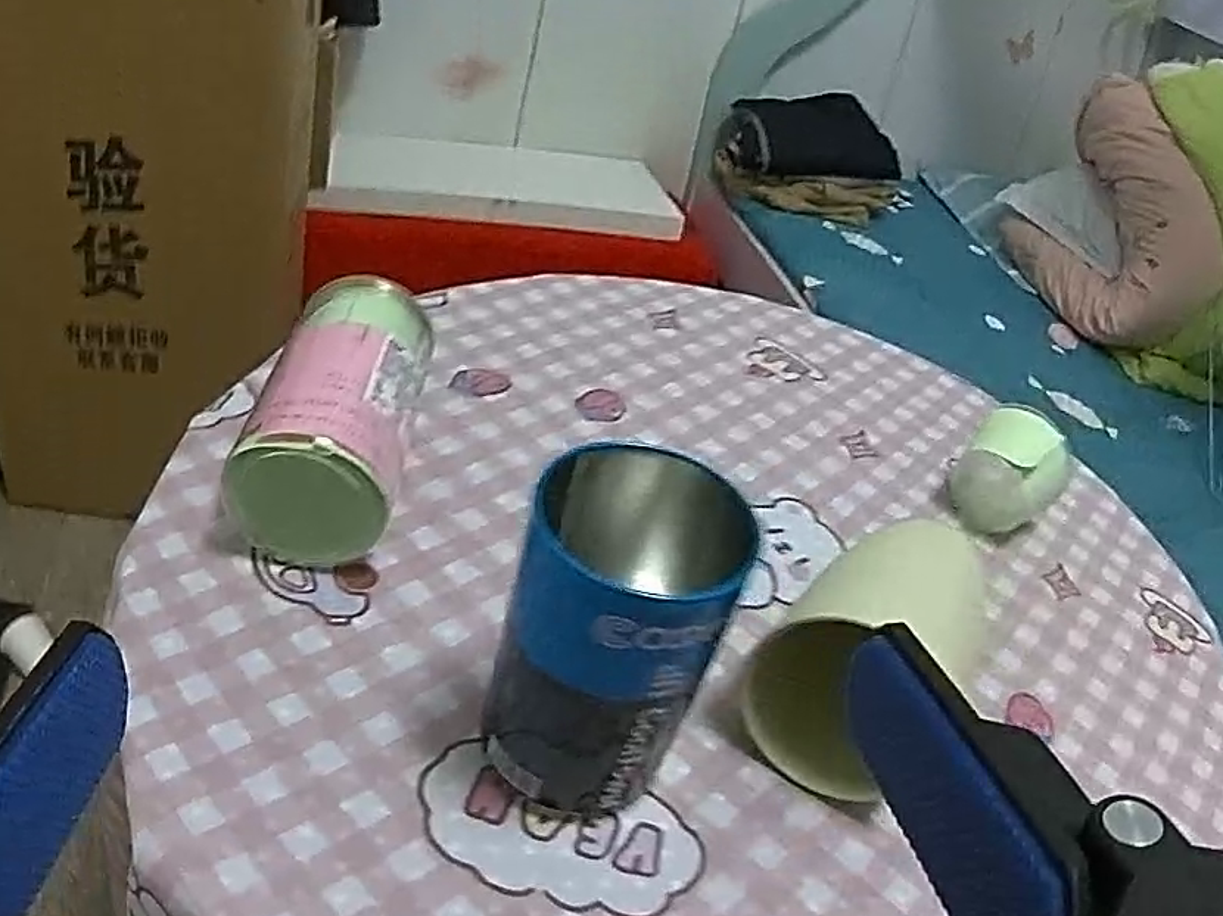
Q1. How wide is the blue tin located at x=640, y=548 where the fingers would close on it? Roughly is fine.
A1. around 6 cm

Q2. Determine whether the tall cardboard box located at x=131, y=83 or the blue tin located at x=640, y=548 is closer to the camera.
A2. the blue tin

